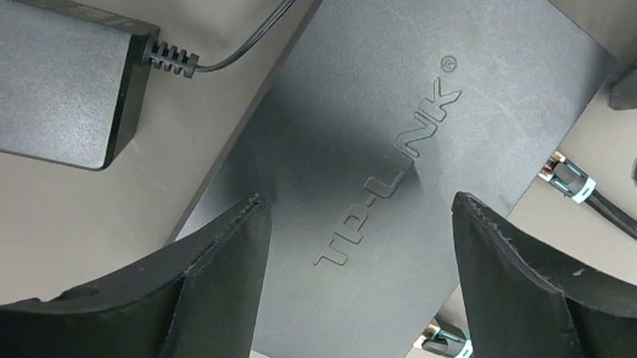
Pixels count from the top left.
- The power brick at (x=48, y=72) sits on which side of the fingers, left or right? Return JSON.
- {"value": "left"}
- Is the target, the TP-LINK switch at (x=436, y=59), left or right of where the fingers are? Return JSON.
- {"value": "right"}
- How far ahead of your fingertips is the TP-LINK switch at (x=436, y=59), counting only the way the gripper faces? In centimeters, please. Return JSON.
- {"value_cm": 3.8}
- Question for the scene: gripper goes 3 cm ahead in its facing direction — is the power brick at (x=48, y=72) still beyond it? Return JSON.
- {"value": false}
